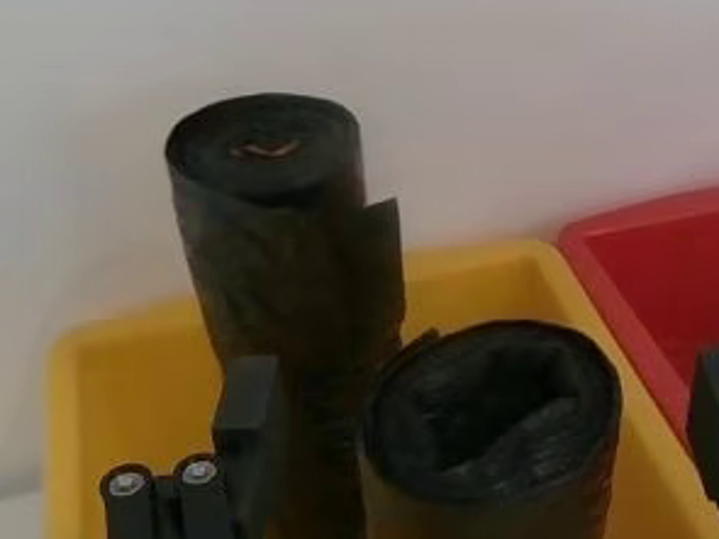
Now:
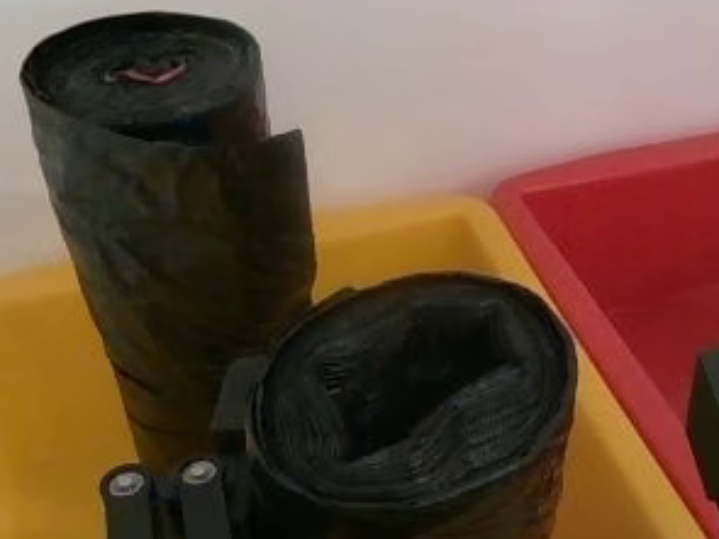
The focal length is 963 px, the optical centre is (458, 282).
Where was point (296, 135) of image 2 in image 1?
[391, 202]
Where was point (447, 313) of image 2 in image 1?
[519, 354]
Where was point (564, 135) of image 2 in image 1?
[623, 182]
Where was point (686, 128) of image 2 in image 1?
out of view
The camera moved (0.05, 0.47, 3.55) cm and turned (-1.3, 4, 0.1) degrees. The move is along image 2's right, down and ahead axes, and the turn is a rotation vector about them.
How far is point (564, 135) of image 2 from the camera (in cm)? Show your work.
Match in image 1: (623, 182)
Lens distortion: small
Corrected for the turn = (623, 182) rotated by (1.3, -4, -0.1) degrees = (555, 161)
Disparity in y = 161 - 135 = 26 px
Pixels from centre = 161 - 282 = -121 px
Depth = (focal length * move down - pixels from centre * move ahead) / disparity = (963 * 0.47 - (-121) * 3.55) / 26 = (452.61 - (-429.55)) / 26 = 882.16 / 26 = 33.9 cm
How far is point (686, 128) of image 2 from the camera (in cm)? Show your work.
Match in image 1: out of view, so can't triangulate
Depth ~ 37.1 cm
